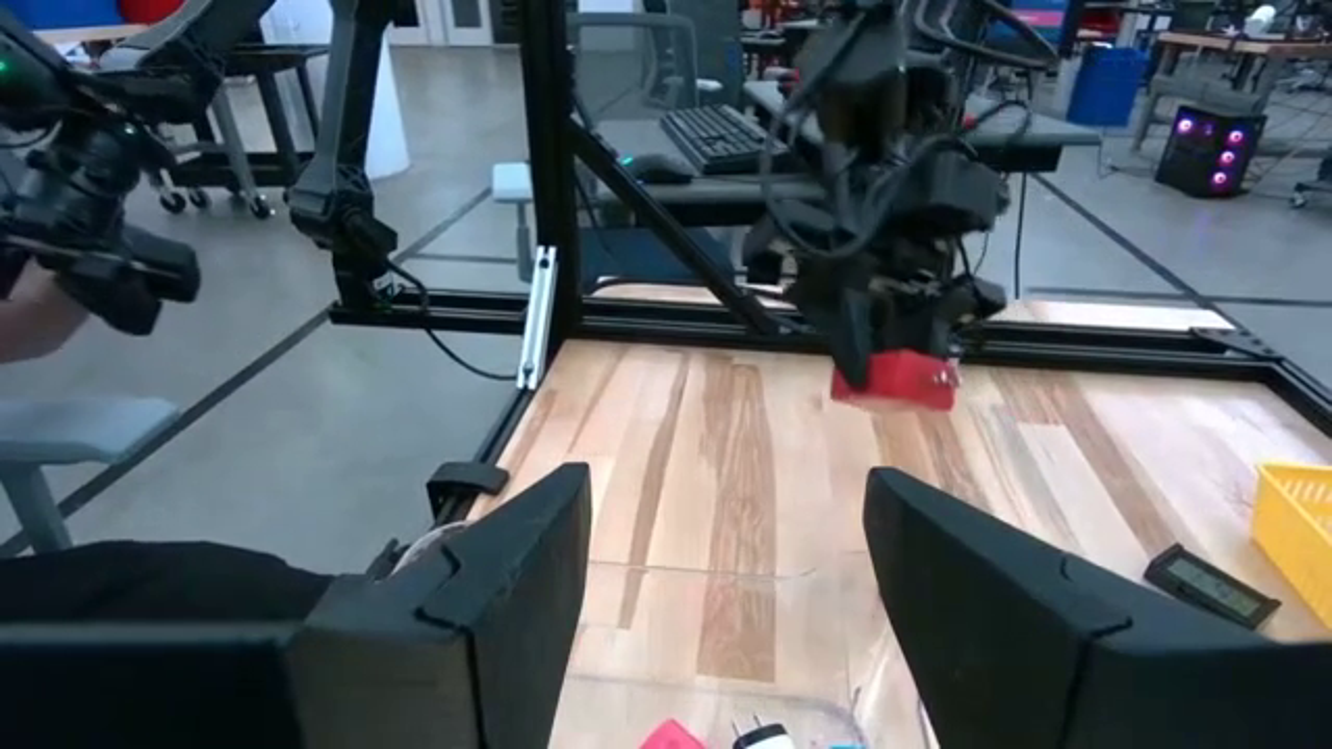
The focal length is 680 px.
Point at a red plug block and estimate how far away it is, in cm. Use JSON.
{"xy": [912, 377], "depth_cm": 38.4}
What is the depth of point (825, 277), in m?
0.407
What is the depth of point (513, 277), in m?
2.997
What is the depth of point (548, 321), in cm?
70.3
